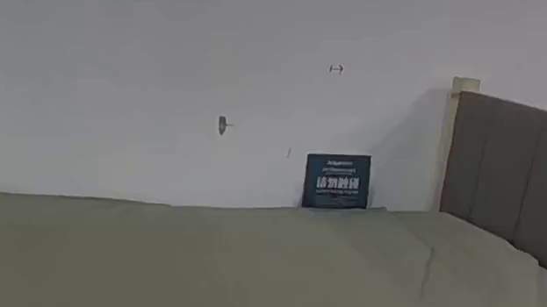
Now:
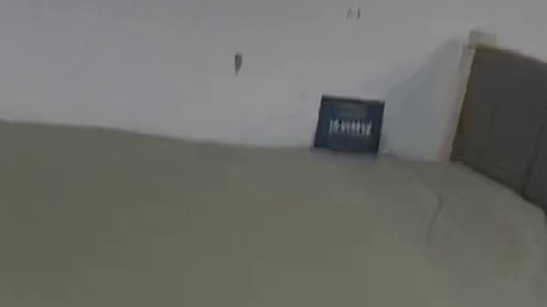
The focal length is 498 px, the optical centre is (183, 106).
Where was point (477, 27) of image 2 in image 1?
[460, 75]
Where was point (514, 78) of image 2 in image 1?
[500, 124]
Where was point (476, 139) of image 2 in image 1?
[463, 187]
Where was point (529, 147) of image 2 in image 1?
[517, 194]
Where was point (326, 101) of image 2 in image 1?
[312, 158]
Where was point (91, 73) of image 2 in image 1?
[75, 140]
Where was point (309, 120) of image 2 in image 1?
[295, 179]
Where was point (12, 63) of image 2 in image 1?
out of view
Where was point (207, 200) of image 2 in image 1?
[196, 270]
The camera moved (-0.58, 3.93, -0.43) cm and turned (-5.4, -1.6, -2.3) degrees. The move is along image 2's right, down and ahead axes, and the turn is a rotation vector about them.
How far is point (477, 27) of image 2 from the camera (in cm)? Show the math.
In image 1: (460, 75)
Lens distortion: too large to triangulate
Depth ≈ 116.5 cm
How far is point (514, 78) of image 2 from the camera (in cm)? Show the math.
In image 1: (500, 124)
Lens distortion: too large to triangulate
Depth ≈ 93.1 cm
